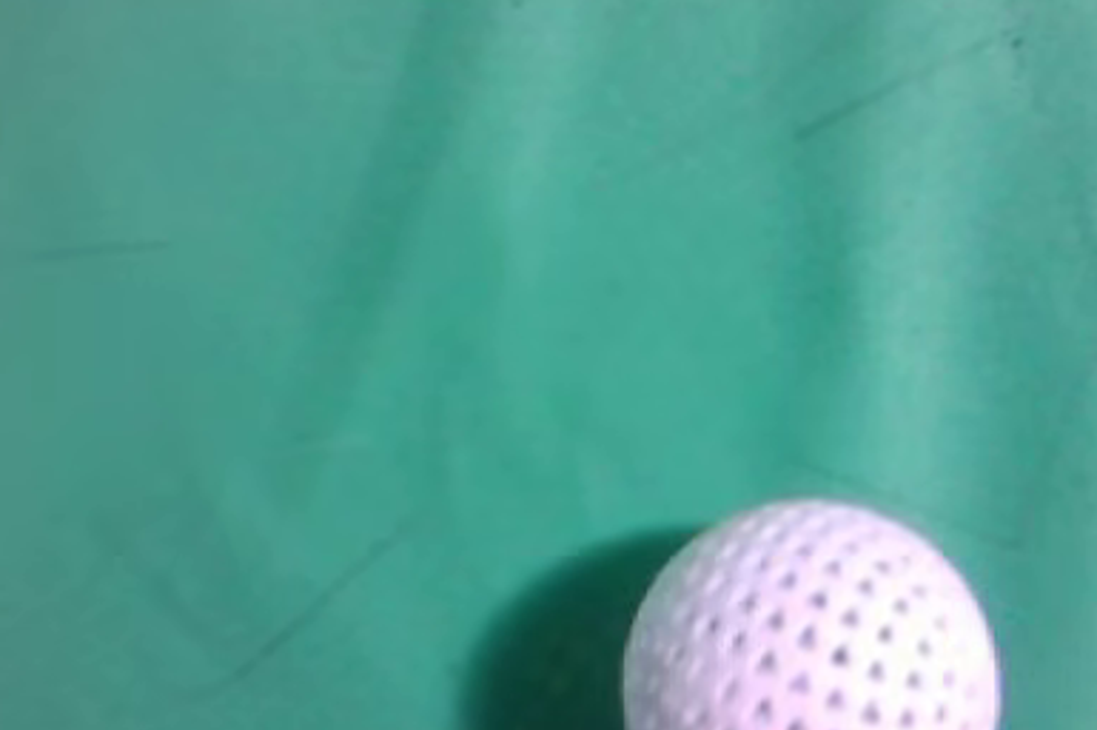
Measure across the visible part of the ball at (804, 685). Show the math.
Real size ≈ 4.1 cm
Edge pixels: (622, 685), (998, 685)
Size in the image = 998 - 622 = 376 px
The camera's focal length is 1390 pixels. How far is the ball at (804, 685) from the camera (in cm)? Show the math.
Depth = focal length · real size / size in the image = 1390 · 4.1 / 376 = 15.2 cm
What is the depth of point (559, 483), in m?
0.185
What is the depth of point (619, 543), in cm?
18.4
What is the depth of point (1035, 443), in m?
0.177
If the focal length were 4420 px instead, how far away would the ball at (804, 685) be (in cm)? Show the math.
Depth = focal length · real size / size in the image = 4420 · 4.1 / 376 = 48.2 cm
